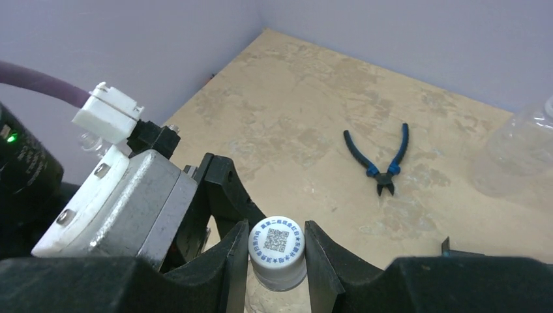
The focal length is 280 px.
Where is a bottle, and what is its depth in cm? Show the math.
Location: (515, 156)
Edges: (502, 125), (536, 175)
Apparent span = √((536 - 502)² + (175 - 125)²) = 60 px
True span ≈ 7.7 cm
Depth = focal length · true span / apparent span = 280 · 7.7 / 60 = 35.9 cm
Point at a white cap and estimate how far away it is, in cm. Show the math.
Location: (277, 239)
Edges: (275, 216), (279, 291)
Apparent span = √((279 - 275)² + (291 - 216)²) = 75 px
True span ≈ 3.5 cm
Depth = focal length · true span / apparent span = 280 · 3.5 / 75 = 13.1 cm
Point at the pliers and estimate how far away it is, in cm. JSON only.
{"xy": [383, 178], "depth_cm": 47.6}
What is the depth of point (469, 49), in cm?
47.5
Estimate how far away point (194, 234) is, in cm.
17.4
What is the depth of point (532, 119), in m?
0.309
